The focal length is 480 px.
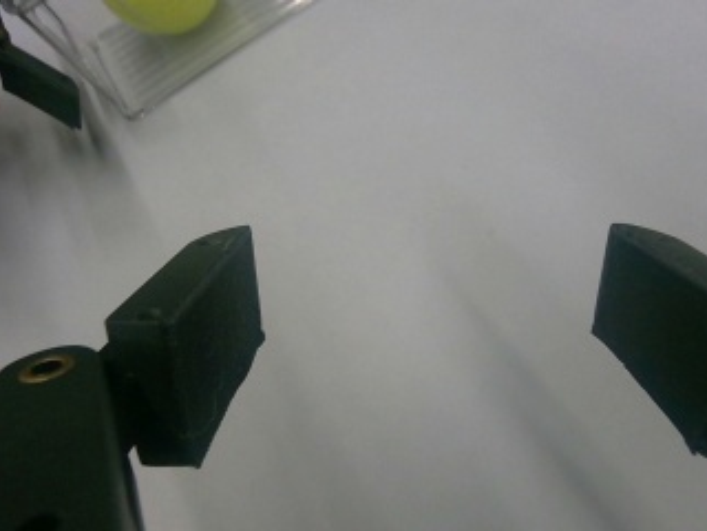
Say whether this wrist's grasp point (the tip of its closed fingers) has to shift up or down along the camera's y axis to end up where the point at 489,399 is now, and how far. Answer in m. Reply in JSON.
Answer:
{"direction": "down", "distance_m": 0.037}

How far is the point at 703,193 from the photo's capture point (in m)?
0.17

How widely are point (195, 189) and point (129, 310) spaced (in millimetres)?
185

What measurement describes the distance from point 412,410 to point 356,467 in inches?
1.05

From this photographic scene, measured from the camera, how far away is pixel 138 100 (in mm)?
289

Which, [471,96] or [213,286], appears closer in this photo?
[213,286]

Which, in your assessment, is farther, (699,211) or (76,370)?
(699,211)

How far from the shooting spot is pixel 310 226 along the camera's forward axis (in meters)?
0.21

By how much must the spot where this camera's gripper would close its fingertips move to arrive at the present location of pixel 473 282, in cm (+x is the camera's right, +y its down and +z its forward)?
(2.7, -0.2, 6.7)

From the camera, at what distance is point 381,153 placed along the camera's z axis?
0.720 ft

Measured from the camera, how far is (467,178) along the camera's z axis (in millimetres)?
200

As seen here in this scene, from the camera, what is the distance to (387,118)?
22.8cm

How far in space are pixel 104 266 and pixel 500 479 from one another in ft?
0.67

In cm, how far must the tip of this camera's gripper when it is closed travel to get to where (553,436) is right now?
7.5

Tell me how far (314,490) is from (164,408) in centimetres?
10.6

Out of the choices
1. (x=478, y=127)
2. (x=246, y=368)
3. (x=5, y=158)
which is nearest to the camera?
(x=246, y=368)

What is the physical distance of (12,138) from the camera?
0.32 meters

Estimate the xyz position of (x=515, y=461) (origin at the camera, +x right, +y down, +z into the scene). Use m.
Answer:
(0.052, 0.062, 0.148)

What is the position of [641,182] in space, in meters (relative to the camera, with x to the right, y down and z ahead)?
(0.111, -0.032, 0.176)

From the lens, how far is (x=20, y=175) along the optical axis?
0.30 meters

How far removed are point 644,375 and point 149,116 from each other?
0.28 metres

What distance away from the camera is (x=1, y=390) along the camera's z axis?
6.9 centimetres

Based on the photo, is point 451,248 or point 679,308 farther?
point 451,248

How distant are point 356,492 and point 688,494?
0.330 ft

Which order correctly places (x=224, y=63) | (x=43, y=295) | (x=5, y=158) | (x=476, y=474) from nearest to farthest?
(x=476, y=474), (x=43, y=295), (x=224, y=63), (x=5, y=158)

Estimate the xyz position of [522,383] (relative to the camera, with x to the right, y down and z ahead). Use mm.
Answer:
(57, 40, 158)

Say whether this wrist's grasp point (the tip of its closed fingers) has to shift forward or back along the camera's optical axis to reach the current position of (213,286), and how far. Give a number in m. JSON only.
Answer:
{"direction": "back", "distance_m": 0.027}
